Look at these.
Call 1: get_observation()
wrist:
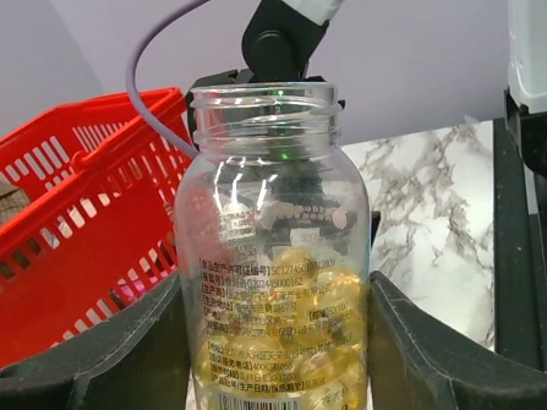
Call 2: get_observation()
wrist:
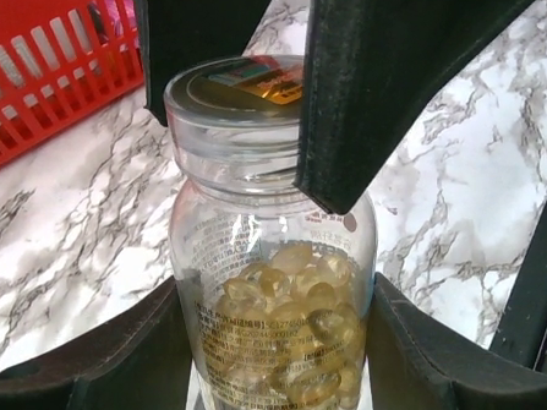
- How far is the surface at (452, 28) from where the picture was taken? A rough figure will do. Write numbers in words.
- Three inches.
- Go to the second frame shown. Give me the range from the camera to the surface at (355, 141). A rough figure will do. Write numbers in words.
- Three inches.
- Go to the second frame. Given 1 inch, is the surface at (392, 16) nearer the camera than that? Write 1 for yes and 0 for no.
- 0
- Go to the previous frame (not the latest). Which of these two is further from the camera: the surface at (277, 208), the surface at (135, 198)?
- The surface at (135, 198).
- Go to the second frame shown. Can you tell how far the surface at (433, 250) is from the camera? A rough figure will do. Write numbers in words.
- Fifteen inches.
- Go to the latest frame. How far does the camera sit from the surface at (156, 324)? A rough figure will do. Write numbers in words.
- Four inches.
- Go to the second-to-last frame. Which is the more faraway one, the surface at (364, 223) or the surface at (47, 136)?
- The surface at (47, 136).
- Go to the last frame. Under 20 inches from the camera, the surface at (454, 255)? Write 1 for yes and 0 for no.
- 1
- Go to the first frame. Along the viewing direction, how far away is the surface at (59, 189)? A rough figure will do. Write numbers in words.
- Eighteen inches.
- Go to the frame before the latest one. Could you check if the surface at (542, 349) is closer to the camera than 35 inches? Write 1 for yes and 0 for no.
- 1
